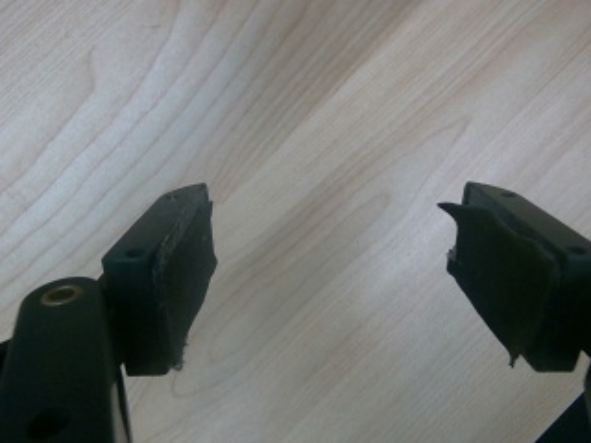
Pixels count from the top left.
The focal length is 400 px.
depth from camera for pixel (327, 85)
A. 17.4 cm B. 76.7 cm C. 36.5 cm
A.
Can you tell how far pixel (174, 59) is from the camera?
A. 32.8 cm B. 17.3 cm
B.
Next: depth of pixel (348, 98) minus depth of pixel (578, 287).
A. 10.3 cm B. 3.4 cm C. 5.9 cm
A.
